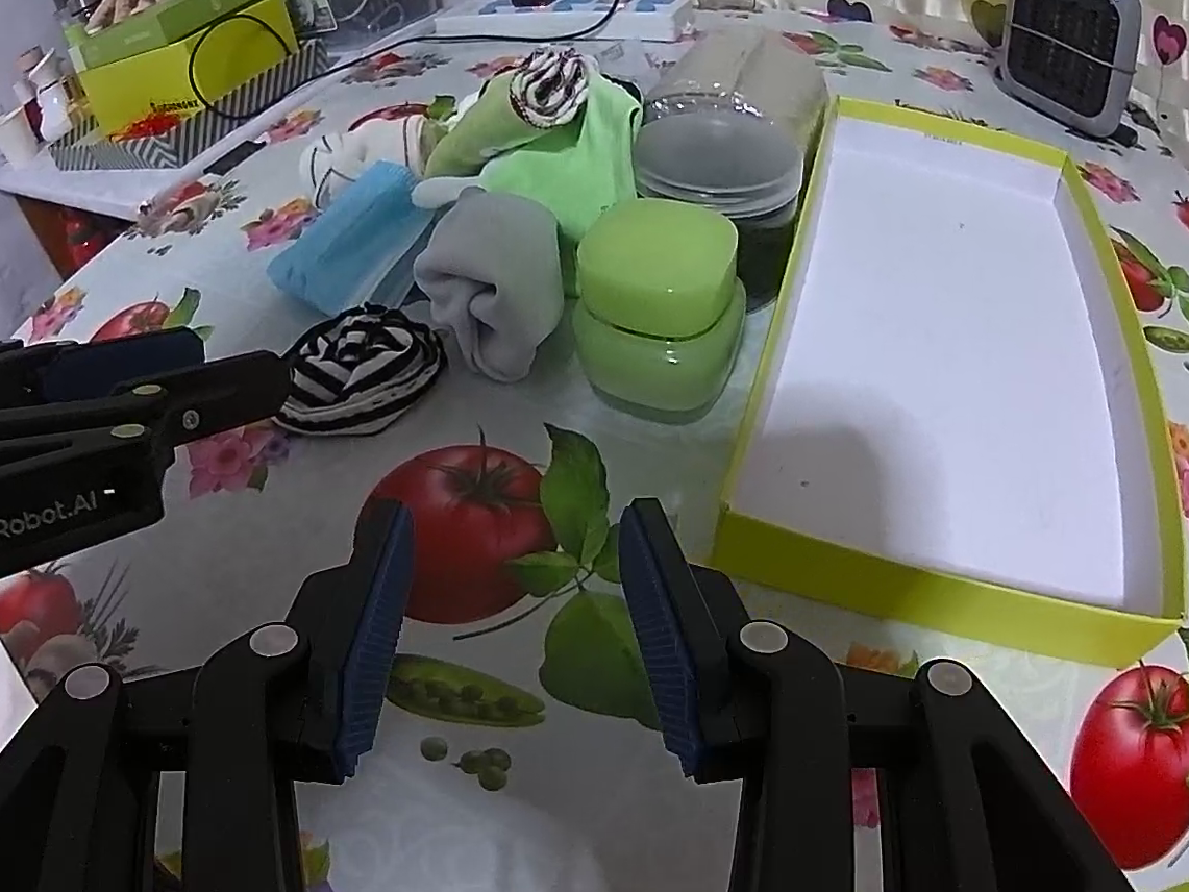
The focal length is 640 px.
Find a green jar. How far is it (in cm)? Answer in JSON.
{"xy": [655, 323], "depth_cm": 18.6}
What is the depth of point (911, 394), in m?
0.201
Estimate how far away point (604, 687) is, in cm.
15.6
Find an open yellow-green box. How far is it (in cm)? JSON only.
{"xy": [947, 610], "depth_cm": 13.2}
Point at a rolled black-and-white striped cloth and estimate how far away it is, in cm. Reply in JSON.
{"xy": [364, 377], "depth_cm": 23.2}
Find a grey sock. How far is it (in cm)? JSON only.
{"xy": [489, 281], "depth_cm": 21.2}
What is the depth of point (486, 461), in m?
0.219
